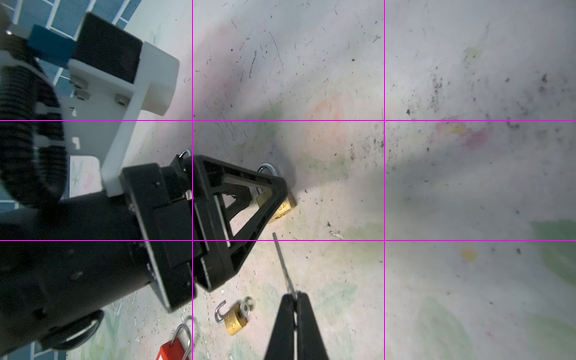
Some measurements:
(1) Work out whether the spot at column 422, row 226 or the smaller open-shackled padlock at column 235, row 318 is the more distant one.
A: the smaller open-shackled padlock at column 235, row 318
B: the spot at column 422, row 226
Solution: A
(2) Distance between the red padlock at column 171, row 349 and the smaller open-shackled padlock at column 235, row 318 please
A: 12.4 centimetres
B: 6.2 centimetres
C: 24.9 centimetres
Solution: A
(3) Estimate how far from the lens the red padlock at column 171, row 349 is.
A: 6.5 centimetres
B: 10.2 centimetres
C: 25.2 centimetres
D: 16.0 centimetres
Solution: C
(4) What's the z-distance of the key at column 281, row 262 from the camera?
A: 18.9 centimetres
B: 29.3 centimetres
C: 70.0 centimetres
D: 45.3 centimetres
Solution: A
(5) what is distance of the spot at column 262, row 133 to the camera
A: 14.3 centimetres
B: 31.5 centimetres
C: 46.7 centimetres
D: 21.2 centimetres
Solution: D
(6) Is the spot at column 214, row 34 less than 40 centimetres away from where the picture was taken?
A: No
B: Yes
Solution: B
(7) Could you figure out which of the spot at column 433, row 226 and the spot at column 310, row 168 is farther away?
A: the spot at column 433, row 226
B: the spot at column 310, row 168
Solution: B
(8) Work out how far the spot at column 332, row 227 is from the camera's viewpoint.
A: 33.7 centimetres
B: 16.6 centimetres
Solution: B
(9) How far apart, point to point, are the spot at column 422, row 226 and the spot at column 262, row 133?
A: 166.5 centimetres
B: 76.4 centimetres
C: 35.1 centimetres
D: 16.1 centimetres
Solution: D
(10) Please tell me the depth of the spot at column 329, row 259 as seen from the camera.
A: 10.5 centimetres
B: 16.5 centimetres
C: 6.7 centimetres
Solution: B
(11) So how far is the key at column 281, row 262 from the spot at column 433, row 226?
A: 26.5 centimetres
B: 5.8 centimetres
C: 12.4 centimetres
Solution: C
